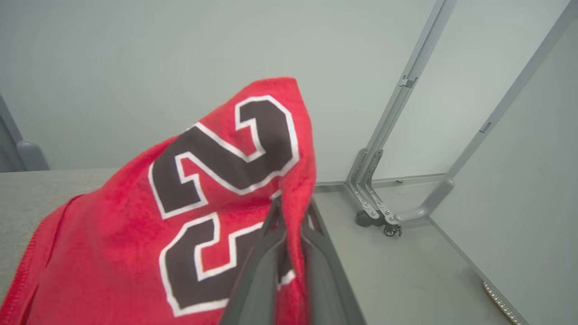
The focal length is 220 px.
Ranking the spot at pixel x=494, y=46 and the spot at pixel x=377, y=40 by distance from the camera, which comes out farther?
The spot at pixel x=494, y=46 is the farther one.
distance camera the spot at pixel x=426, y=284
The spot at pixel x=426, y=284 sits about 672 millimetres away.
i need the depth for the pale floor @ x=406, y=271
Maybe 699 millimetres.
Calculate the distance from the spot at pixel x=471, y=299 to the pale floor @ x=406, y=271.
I'd say 201 millimetres.
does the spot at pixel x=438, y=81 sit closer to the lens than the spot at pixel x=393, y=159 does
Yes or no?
Yes.
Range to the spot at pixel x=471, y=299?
It's 651 millimetres away.
